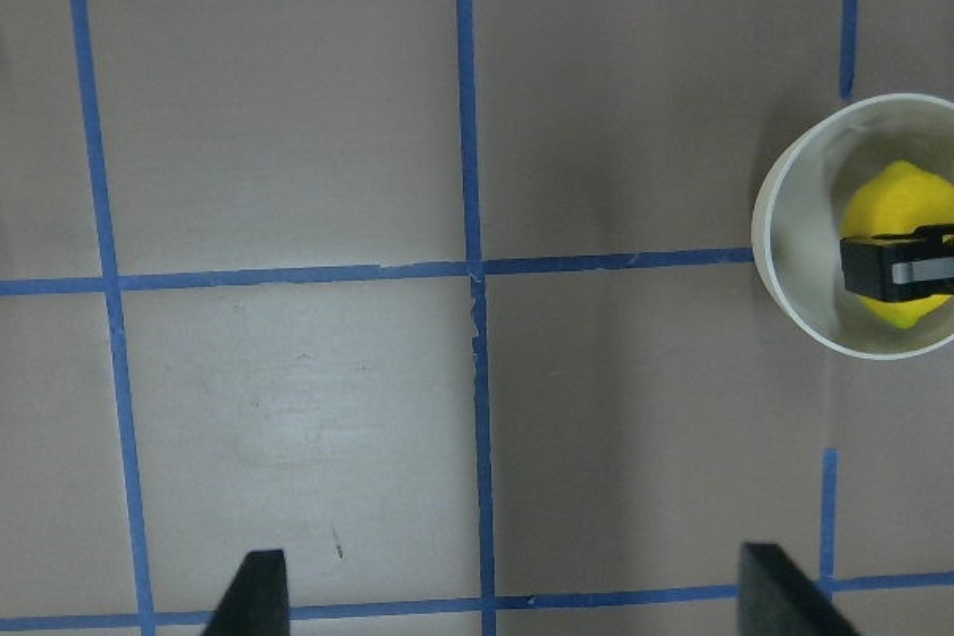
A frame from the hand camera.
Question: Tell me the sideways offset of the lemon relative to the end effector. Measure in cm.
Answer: right: 24.5 cm

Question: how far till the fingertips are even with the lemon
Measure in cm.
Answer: 27.1 cm

